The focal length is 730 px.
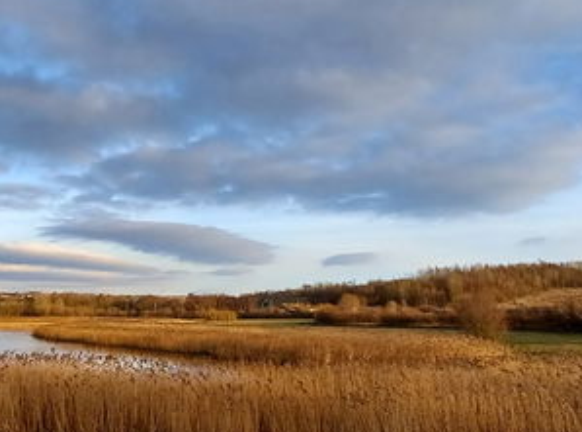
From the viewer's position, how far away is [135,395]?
40.0ft

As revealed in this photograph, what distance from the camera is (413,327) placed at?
55022mm

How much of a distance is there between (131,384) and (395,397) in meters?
4.51

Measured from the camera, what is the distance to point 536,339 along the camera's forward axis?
41.8m

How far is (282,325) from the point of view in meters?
60.8

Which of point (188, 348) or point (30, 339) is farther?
point (30, 339)

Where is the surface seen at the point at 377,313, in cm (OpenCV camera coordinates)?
(705, 815, 6232)

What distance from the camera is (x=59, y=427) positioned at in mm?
11794

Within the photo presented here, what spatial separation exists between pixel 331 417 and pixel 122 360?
288 inches

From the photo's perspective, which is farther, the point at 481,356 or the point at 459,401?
the point at 481,356

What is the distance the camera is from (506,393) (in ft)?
42.0

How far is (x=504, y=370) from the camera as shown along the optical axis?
55.0 feet

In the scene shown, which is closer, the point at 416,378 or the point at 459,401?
the point at 459,401

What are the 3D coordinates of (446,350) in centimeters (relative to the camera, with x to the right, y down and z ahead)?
(593, 524, 2941)

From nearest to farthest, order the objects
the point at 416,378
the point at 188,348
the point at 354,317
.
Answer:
the point at 416,378 → the point at 188,348 → the point at 354,317

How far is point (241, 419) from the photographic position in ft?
37.7

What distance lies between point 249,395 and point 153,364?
5438mm

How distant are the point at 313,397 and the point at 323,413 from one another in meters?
0.36

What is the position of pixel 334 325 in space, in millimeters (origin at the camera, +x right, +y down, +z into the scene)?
(3465, 9056, 61403)

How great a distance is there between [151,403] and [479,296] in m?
26.6

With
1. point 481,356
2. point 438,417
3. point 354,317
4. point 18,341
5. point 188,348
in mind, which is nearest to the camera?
point 438,417

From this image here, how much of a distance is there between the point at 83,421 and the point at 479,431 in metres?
6.30

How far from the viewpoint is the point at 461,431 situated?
11.6m
